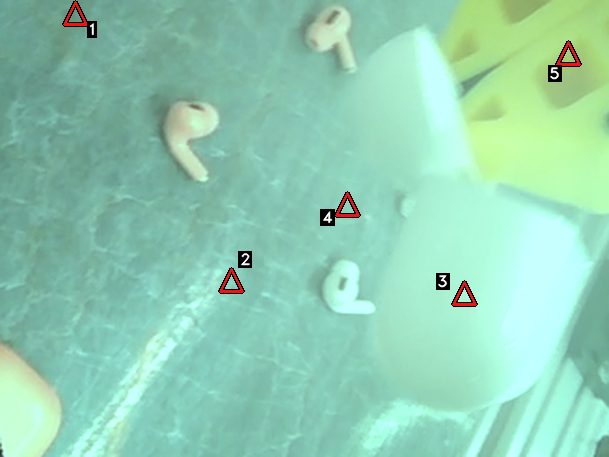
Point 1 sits 25.8 cm from the camera.
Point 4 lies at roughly 34.8 cm from the camera.
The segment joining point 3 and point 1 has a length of 21.2 cm.
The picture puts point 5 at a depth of 12.4 cm.
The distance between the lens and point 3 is 9.3 cm.
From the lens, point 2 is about 30.5 cm away.
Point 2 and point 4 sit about 7.4 cm from each other.
